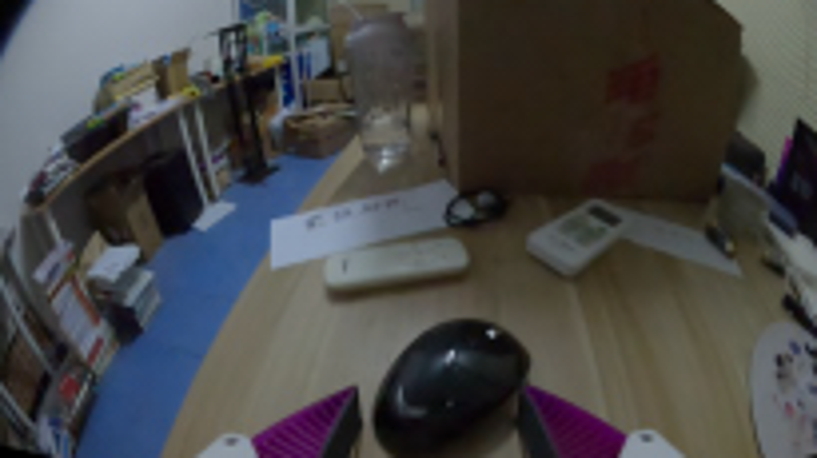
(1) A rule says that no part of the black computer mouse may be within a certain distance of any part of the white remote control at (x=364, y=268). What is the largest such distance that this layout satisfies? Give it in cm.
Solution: 9 centimetres
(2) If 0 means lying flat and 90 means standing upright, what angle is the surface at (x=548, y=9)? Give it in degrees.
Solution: 90 degrees
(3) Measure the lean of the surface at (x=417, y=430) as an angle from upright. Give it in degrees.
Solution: 35 degrees
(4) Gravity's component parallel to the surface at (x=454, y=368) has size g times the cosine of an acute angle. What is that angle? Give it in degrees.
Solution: 74 degrees
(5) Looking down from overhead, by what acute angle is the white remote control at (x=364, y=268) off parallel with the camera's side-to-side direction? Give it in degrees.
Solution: 4 degrees
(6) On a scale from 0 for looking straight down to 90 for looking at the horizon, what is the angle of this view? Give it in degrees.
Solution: 57 degrees
